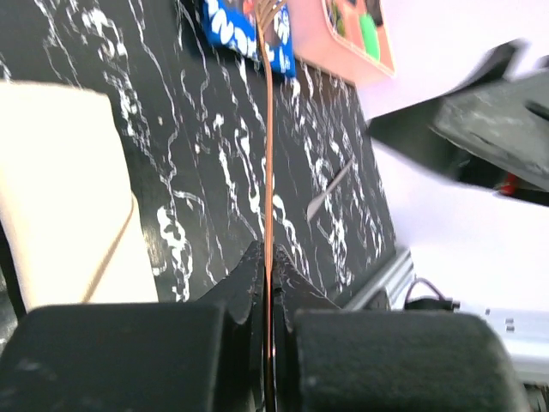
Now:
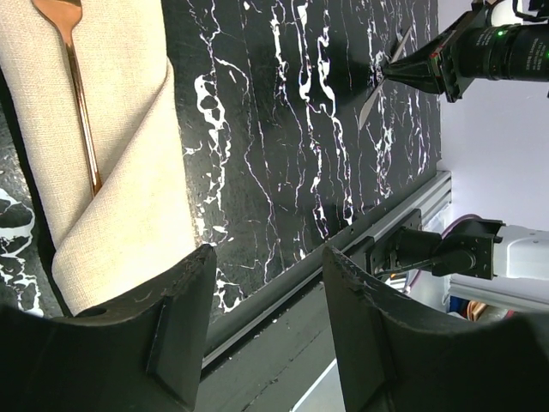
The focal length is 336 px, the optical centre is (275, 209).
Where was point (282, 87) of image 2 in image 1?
[234, 205]
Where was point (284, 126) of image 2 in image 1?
[239, 236]
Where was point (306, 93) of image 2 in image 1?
[257, 207]
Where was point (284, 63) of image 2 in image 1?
[233, 184]
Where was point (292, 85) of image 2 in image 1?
[243, 201]
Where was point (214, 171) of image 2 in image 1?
[178, 286]
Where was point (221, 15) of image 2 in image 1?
[177, 161]
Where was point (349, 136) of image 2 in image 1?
[302, 234]
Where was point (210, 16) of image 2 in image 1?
[168, 163]
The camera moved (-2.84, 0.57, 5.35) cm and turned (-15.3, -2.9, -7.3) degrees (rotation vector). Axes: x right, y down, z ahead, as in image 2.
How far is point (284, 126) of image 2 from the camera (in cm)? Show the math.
Same point in image 1: (239, 236)
Lens distortion: small
Corrected for the turn = (239, 236) rotated by (15.3, 2.9, 7.3) degrees = (258, 142)
Parallax in x = 258 − 284 = -26 px
Pixels from centre = 258 − 275 = -17 px
Depth = (focal length × move right − pixels from centre × move ahead) / parallax = (336 × (-2.84) − (-17) × 5.35) / (-26) = (-954.24 − (-90.95)) / (-26) = -863.29 / (-26) = 33.2 cm
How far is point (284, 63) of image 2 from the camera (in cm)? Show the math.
Same point in image 1: (233, 184)
Lens distortion: small
Corrected for the turn = (233, 184) rotated by (15.3, 2.9, 7.3) degrees = (258, 86)
Parallax in x = 258 − 284 = -26 px
Pixels from centre = 258 − 275 = -17 px
Depth = (focal length × move right − pixels from centre × move ahead) / parallax = (336 × (-2.84) − (-17) × 5.35) / (-26) = (-954.24 − (-90.95)) / (-26) = -863.29 / (-26) = 33.2 cm
